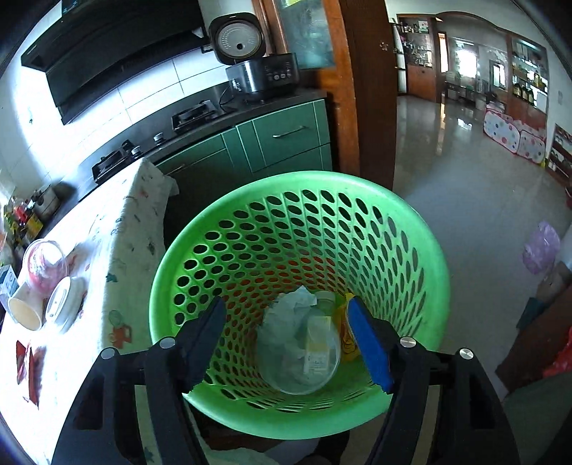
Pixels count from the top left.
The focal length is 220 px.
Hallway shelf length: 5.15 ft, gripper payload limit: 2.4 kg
Give me the range from the camera to pixel x=266, y=109. I need it in cm.
Answer:
69.3 cm
how about the green basket at x=411, y=229, is it farther than 40 cm from the camera
(yes/no)
Answer:
No
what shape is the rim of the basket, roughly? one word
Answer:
Round
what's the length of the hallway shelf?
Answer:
5.15 ft
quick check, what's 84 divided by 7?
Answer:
It's 12
Work out how far the rice cooker at x=250, y=61 is from the camera's viewpoint. I need it in cm.
Answer:
59.7 cm
How much is the distance from the rice cooker at x=250, y=61 to the green basket at x=411, y=229? I need it in cm.
Answer:
81.5 cm
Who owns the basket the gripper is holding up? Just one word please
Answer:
Unknown
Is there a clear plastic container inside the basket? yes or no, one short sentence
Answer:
Yes, there's a clear plastic container inside the basket.
